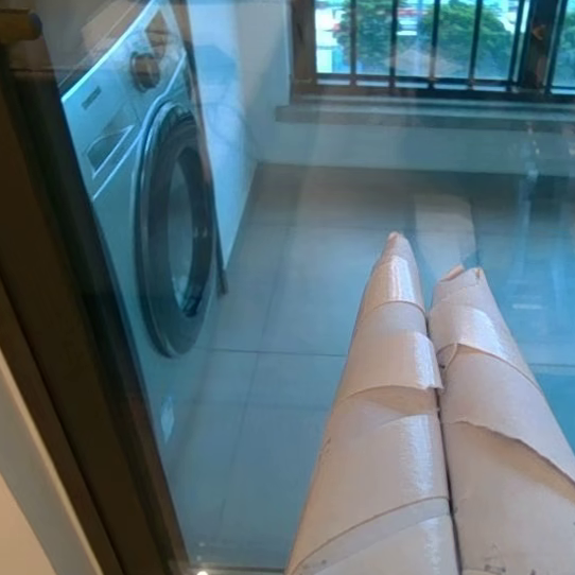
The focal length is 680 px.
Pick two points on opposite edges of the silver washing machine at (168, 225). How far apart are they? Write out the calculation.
Actual size: about 11.9 cm
Opposite edges: (103, 241), (215, 215)
Apparent size = sqrt((215 - 103)^2 + (241 - 215)^2) = 115 px
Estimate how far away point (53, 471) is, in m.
0.854
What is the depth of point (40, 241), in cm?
62.8
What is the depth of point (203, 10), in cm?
53.8
